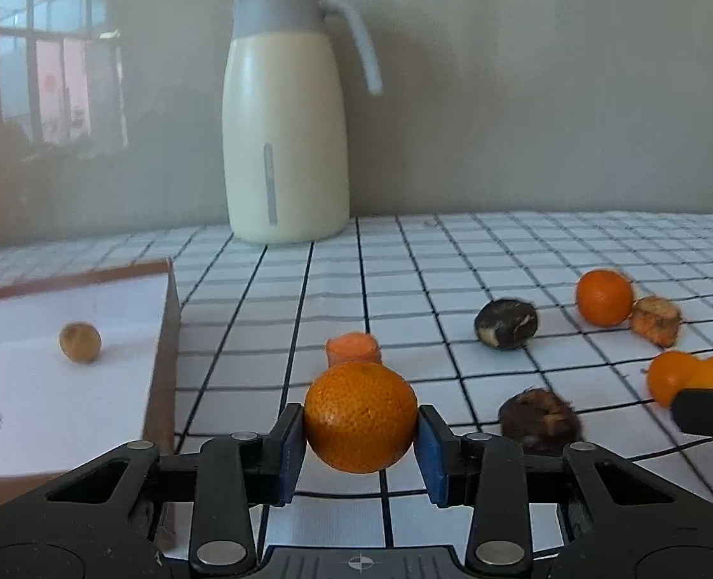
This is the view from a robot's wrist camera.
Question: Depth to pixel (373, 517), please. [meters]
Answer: 0.164 m

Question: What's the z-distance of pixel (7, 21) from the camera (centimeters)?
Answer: 46.2 cm

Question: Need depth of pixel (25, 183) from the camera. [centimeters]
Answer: 55.1 cm

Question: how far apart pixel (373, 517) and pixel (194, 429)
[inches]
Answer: 4.0 in

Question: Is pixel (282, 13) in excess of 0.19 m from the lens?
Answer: yes

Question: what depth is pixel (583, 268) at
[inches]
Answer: 15.5 in

